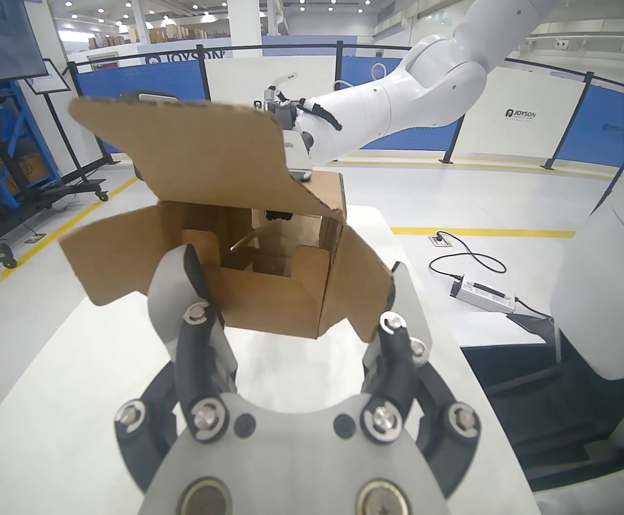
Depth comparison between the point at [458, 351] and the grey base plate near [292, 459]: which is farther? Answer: The point at [458, 351].
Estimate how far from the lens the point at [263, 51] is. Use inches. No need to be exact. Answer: Around 93 inches.
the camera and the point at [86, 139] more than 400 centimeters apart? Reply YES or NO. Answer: NO.
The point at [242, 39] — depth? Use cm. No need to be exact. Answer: Around 330 centimeters.
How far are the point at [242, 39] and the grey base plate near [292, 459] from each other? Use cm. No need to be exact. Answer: Around 476 centimeters.
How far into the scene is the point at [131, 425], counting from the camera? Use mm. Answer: Around 63 millimeters.
